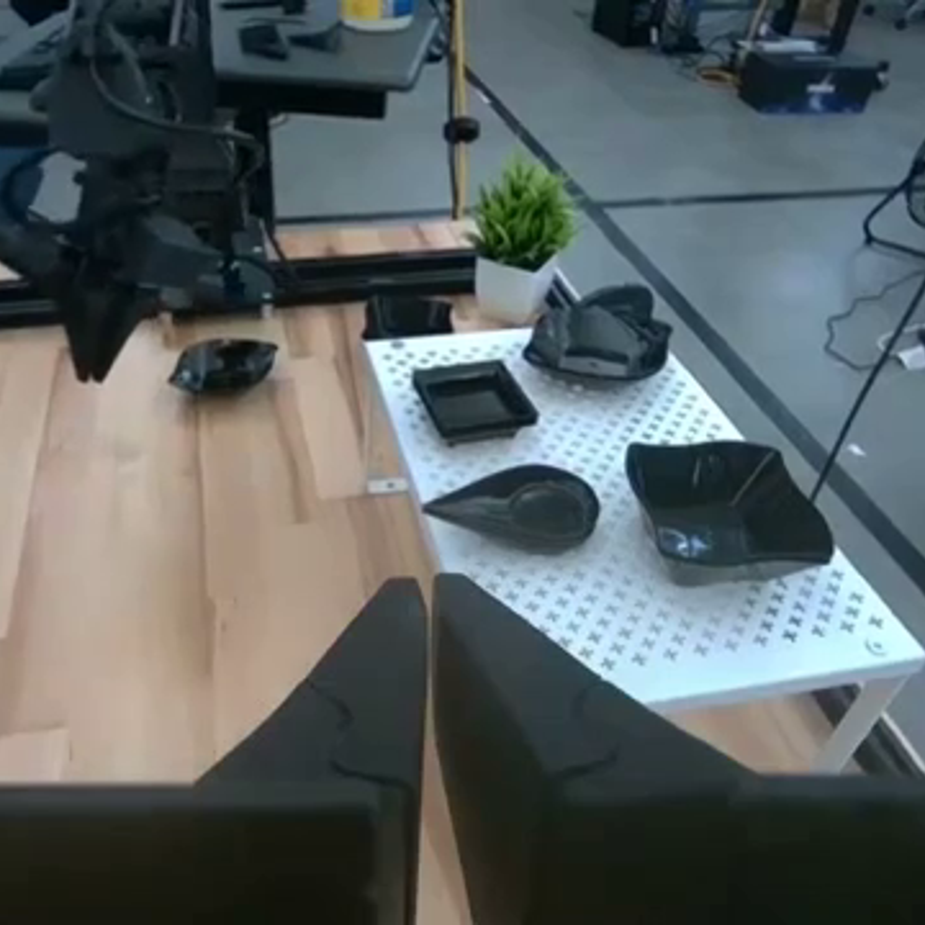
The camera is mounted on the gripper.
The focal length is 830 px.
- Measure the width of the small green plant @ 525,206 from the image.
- 10.1 centimeters
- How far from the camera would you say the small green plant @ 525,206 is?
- 81.1 centimeters
